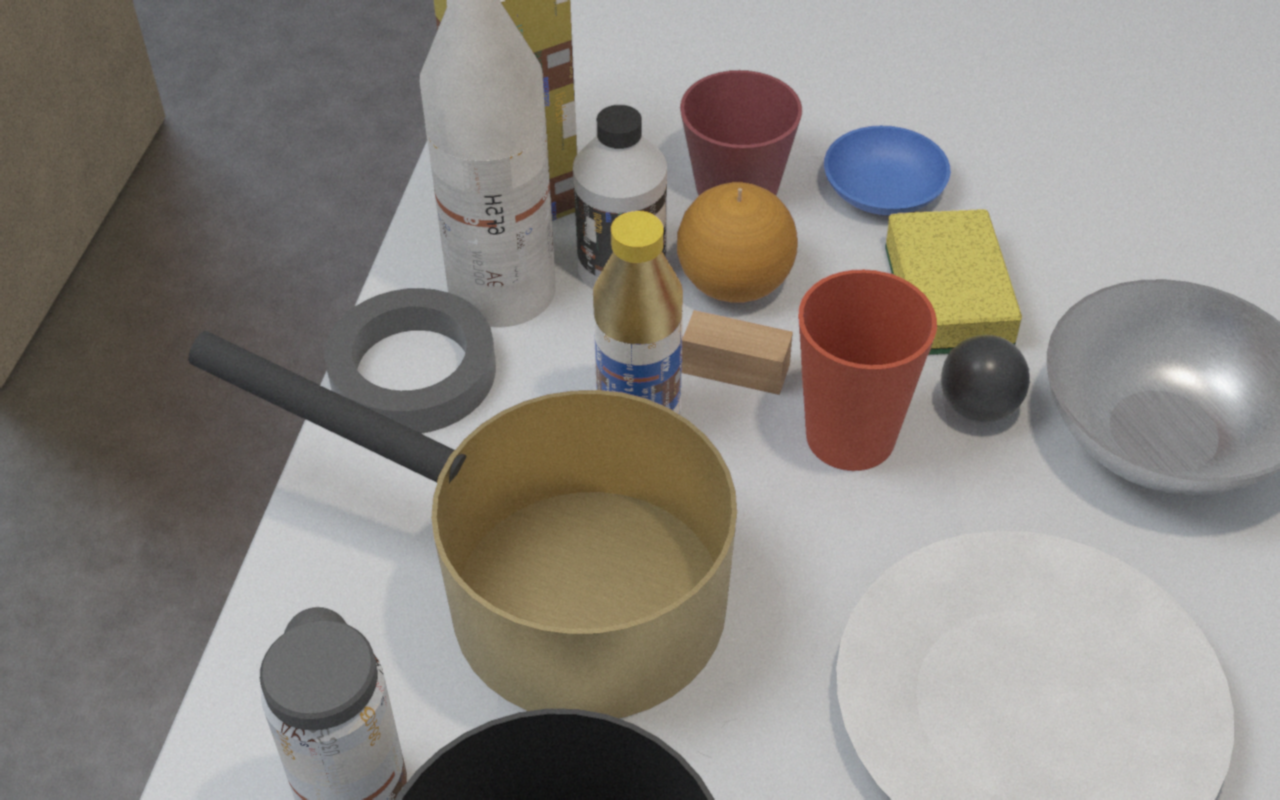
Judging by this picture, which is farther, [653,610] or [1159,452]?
[1159,452]

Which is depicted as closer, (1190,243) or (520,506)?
(520,506)

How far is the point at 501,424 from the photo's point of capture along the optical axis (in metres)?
0.955

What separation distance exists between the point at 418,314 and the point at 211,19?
1.818 meters

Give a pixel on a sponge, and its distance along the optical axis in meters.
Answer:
[956, 273], 1.114 meters

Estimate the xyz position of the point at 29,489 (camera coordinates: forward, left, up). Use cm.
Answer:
(208.5, 78.0, -11.4)

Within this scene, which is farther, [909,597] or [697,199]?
[697,199]

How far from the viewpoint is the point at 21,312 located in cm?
221.8

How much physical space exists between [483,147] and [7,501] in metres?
1.309

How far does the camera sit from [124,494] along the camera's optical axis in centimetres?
207.9

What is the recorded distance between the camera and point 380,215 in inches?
95.27

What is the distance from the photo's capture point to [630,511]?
40.07 inches

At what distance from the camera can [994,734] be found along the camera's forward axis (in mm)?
914

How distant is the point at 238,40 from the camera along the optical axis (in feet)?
8.866

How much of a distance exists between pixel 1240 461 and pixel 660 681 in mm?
406

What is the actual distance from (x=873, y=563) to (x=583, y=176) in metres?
0.319

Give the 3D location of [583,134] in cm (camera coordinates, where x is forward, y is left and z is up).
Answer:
(126.4, 4.4, 20.6)

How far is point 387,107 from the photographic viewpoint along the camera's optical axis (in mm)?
2586
